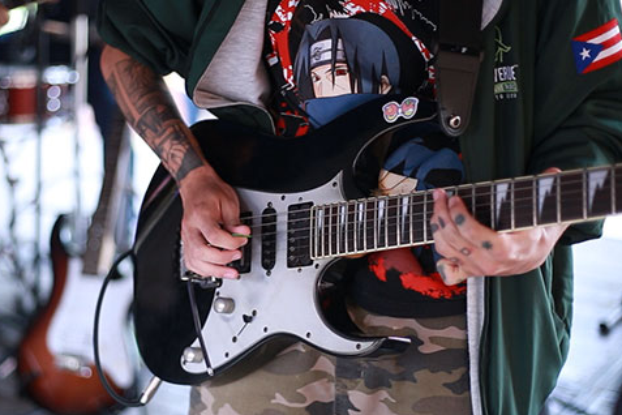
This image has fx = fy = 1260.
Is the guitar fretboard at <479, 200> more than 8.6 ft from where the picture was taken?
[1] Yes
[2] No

2

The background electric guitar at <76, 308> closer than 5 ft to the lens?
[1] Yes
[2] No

2

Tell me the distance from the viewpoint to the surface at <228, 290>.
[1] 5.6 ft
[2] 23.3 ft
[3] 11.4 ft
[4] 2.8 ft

1

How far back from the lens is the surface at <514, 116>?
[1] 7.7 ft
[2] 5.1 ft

2

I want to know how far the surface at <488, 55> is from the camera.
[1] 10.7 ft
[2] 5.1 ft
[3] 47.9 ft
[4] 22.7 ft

2

